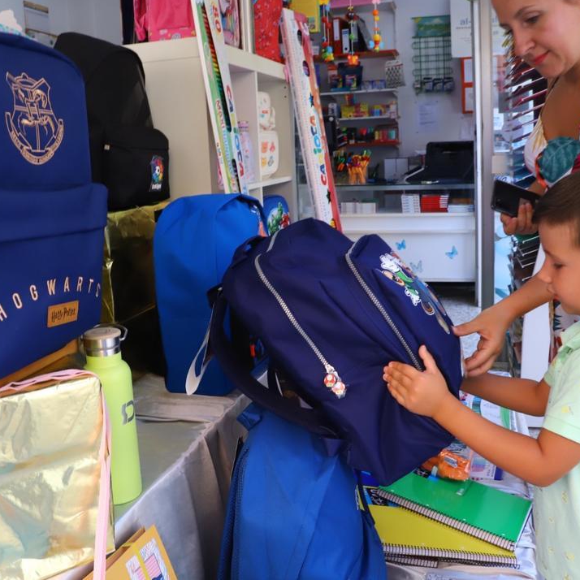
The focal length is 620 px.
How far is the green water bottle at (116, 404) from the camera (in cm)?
94.7
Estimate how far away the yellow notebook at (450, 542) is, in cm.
121.5
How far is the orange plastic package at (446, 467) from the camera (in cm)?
138.6
